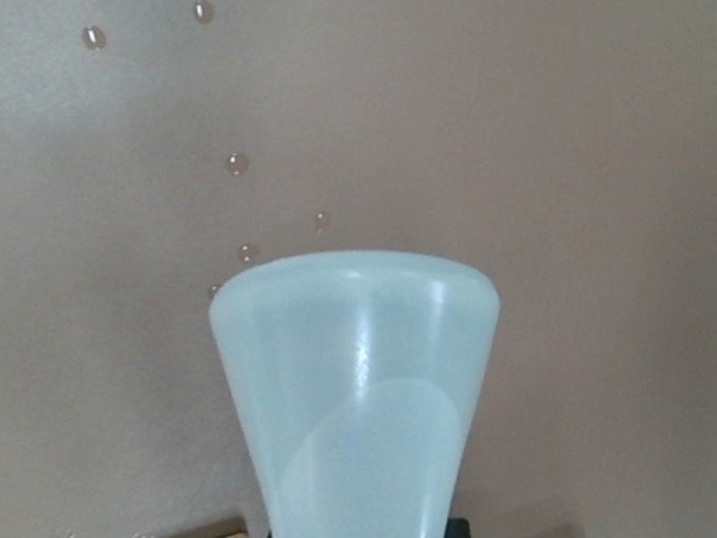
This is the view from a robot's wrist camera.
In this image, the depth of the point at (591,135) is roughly 403 mm.
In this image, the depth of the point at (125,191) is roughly 330 mm.
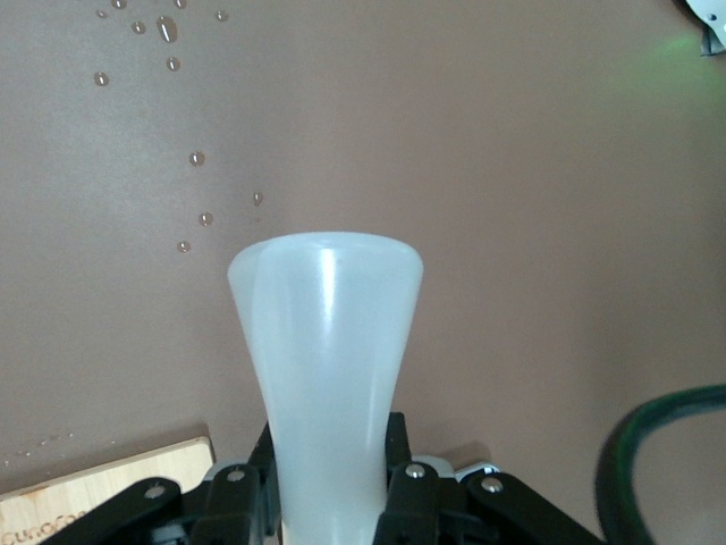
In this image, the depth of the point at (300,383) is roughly 125 mm.
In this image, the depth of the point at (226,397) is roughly 343 mm.
